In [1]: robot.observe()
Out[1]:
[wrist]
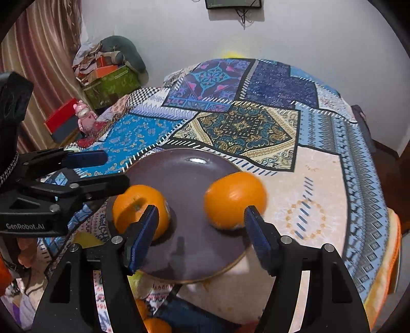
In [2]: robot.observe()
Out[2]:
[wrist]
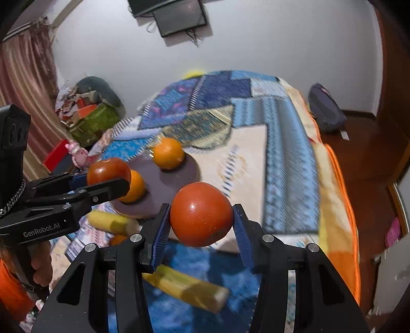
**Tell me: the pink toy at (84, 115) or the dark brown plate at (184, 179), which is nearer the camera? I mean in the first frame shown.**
dark brown plate

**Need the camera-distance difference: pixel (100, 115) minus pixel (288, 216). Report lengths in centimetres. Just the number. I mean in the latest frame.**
115.2

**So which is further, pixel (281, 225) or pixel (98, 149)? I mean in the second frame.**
pixel (98, 149)

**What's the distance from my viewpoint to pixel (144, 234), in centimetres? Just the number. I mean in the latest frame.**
7.9

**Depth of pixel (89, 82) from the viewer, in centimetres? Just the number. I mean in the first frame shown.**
102.6

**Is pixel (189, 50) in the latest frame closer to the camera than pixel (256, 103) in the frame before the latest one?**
No

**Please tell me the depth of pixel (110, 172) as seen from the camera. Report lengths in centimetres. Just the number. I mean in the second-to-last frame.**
25.1

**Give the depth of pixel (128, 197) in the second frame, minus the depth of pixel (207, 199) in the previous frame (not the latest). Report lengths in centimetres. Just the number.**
10.3

